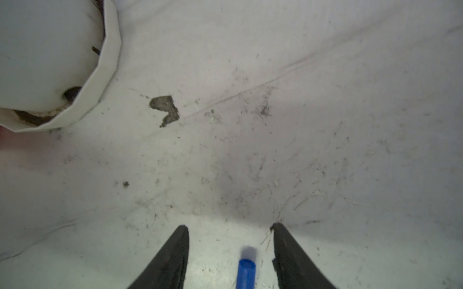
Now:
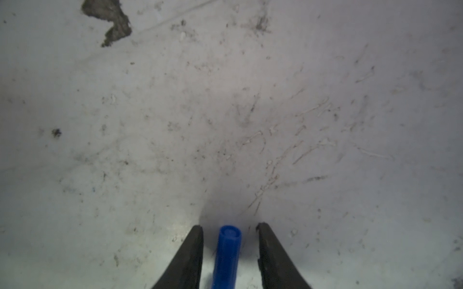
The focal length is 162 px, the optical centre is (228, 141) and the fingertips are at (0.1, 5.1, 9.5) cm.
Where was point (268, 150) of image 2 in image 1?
[274, 199]
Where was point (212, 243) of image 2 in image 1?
[233, 273]
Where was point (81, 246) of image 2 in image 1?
[135, 271]
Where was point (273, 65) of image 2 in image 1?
[274, 137]
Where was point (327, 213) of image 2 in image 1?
[325, 251]
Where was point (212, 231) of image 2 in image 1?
[233, 263]
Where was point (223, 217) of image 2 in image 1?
[241, 252]
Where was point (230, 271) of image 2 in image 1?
out of view
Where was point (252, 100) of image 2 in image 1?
[260, 161]
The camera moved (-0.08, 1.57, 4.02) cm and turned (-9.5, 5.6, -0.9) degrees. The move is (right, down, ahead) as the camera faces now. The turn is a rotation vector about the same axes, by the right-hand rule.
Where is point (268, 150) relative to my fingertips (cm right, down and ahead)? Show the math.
In image 1: (274, 199)
Lens distortion: small, but non-square pixels can throw off triangulation
Estimated depth ≈ 9.4 cm
Right of the camera = (x - centre x) * depth / focal length = (268 - 228) * 9.4 / 162 = 2.3 cm
Down from the camera = (y - centre y) * depth / focal length = (150 - 141) * 9.4 / 162 = 0.5 cm
Offset = (right, down, depth) - fingertips = (2.3, 0.5, 9.4) - (0.1, 5.1, 9.5) = (2.2, -4.6, -0.1) cm
Between the fingers? no
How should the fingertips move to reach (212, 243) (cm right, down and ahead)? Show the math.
In image 1: (233, 273)
Lens distortion: small, but non-square pixels can throw off triangulation
Estimated depth ≈ 9.9 cm
Right of the camera ≈ -1.0 cm
Down from the camera ≈ 5.8 cm
Offset = (right, down, depth) - fingertips = (-1.0, 5.8, 9.9) - (0.1, 5.1, 9.5) = (-1.1, 0.7, 0.4) cm
Between the fingers? yes
